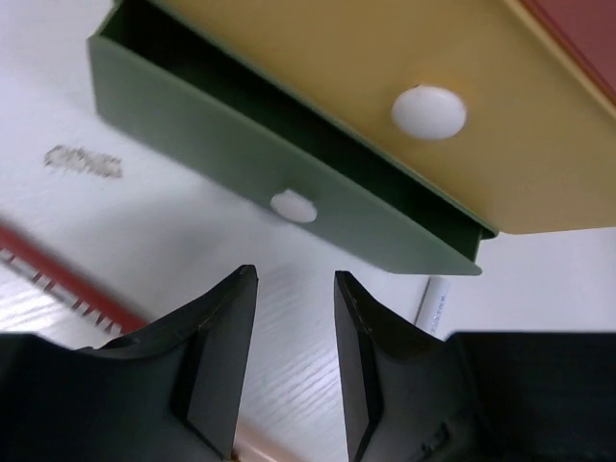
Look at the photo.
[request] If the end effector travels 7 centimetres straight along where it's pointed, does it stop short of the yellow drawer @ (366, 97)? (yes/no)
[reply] no
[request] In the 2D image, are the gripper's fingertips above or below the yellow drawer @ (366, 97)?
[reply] below
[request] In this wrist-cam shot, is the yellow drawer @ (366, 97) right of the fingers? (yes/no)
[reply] yes
